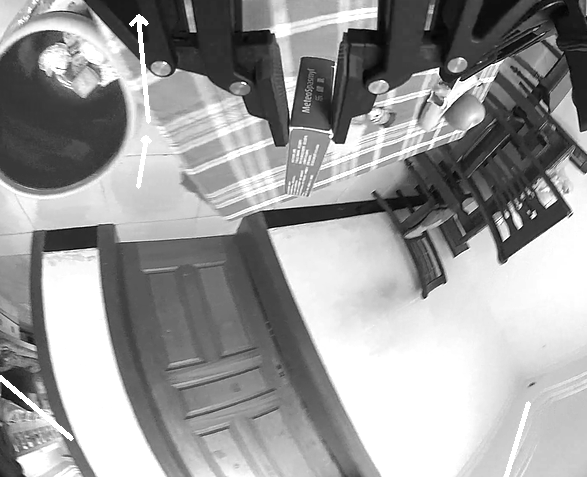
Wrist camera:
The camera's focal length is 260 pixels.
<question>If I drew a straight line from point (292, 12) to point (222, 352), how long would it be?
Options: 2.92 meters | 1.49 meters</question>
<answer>1.49 meters</answer>
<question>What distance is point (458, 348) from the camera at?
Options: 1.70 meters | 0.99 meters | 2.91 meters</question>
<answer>1.70 meters</answer>
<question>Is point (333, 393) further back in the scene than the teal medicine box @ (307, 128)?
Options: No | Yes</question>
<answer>Yes</answer>
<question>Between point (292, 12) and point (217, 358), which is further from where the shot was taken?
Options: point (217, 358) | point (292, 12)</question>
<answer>point (217, 358)</answer>
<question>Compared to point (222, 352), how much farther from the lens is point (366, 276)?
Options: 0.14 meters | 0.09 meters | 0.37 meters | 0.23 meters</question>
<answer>0.37 meters</answer>
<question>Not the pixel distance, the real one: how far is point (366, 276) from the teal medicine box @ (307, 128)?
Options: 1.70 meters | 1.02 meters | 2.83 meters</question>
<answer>1.70 meters</answer>
